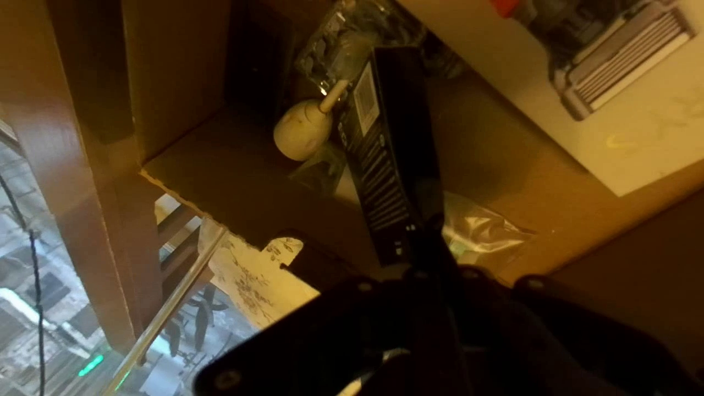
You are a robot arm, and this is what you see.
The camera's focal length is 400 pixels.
please estimate depth for the spot at pixel (522, 136)
(Unit: millimetres)
=> 230 mm.
which of the spot at pixel (333, 22) and the spot at pixel (532, 203) does the camera see from farther away
=> The spot at pixel (532, 203).
camera to the spot at pixel (613, 236) distance pls
(Unit: millimetres)
=> 250 mm.
Estimate depth: the spot at pixel (68, 79). (Unit: millimetres)
=> 196 mm.
Tell me the distance from the camera to the spot at pixel (300, 89). (Unit: millimetres)
=> 272 mm.
What's the distance from my viewpoint to the spot at pixel (284, 96)? (Unit: millimetres)
=> 281 mm.
Estimate the distance that separates the spot at pixel (68, 79) and the spot at pixel (300, 89). (Unit: millimetres)
=> 129 mm.
Distance of the spot at pixel (532, 203) relative to the spot at pixel (613, 236)? (Unit: millimetres)
=> 52 mm.
